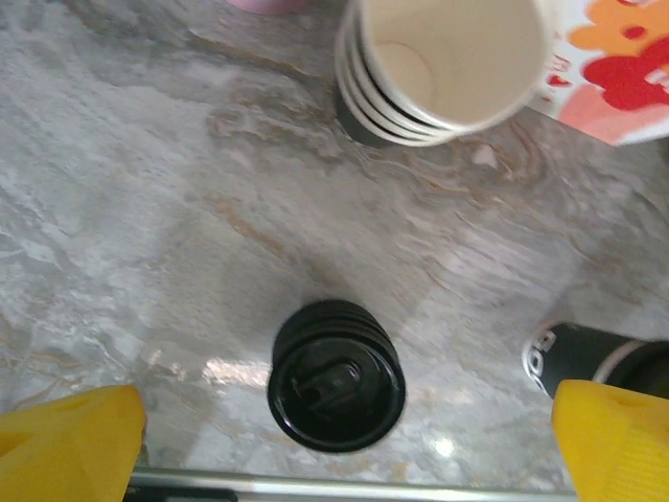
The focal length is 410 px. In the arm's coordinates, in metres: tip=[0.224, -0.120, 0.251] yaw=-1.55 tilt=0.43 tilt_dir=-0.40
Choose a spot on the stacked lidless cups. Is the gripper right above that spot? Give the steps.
Stacked lidless cups: pixel (444, 68)
Going straight down, the gripper lands at: (291, 279)
Offset right in the picture ≈ 0.093 m
Offset up in the picture ≈ 0.140 m
Picture right, in the arm's axes = (cos(yaw), sin(yaw)) = (cos(-1.55), sin(-1.55)) = (0.021, -1.000)
Picture up, in the arm's axes = (-sin(yaw), cos(yaw)) = (1.000, 0.021)
Move = offset right × picture right + offset up × picture up = 0.093 × (0.021, -1.000) + 0.140 × (1.000, 0.021) = (0.142, -0.090) m
Target = tip + move = (0.224, -0.120) + (0.142, -0.090) = (0.366, -0.210) m
Length of the move = √(0.142² + (-0.090)²) = 0.168 m
Lined up (within 0.02 m)? 0.168 ≥ 0.02, so no
